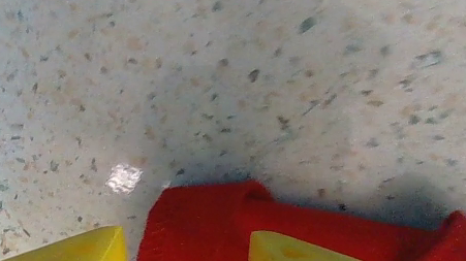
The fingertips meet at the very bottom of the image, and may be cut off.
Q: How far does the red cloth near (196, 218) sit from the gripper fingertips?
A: 0.6 in
